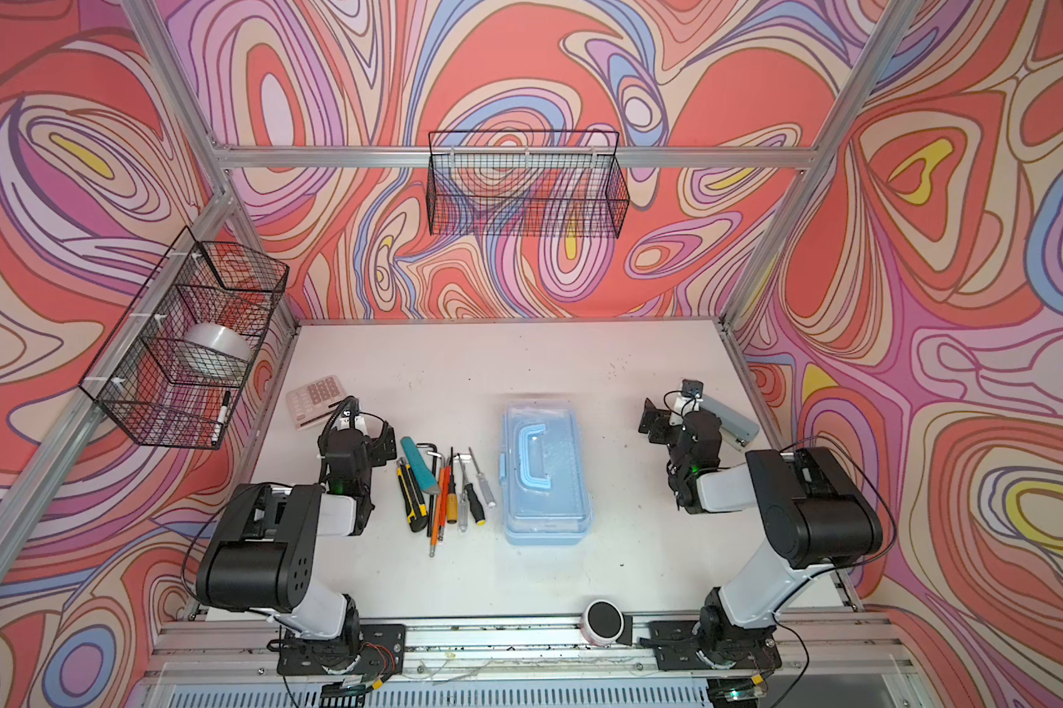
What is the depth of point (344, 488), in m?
0.742
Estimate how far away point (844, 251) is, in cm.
87.1
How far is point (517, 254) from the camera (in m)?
1.136
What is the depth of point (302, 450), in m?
0.985
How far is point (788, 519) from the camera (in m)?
0.495
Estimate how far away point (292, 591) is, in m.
0.453
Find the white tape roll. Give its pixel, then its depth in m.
(220, 354), 0.713 m
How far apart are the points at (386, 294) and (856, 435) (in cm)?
106.7
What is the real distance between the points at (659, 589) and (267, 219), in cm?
110.8
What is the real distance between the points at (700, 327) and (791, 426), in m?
0.355
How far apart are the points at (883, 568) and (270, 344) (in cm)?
136.4
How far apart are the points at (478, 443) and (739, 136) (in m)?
0.821
